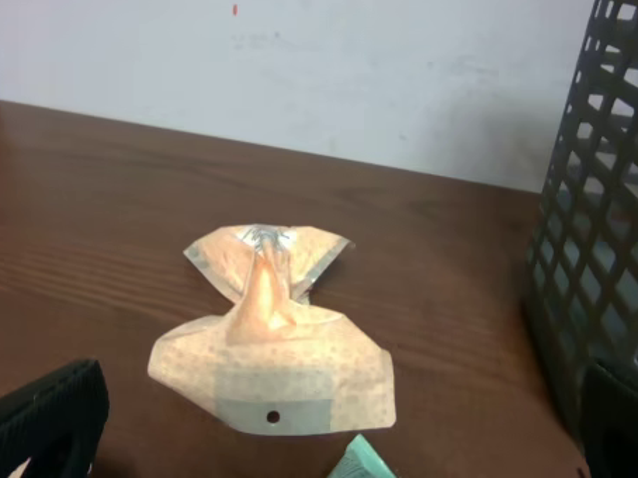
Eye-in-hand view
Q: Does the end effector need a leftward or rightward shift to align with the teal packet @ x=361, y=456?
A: right
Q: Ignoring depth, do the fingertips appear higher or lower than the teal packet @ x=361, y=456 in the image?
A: Higher
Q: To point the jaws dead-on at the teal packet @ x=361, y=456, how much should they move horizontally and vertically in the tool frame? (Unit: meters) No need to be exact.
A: right by 0.02, then down by 0.15
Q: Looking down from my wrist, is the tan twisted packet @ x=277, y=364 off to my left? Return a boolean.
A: True
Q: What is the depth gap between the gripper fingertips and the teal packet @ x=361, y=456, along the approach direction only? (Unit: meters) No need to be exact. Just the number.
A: 0.10
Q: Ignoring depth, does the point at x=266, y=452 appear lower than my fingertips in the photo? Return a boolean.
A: True
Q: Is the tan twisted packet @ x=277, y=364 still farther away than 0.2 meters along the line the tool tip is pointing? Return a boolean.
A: False
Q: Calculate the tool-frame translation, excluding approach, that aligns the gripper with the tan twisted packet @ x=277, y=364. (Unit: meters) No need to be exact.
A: left by 0.02, then down by 0.11
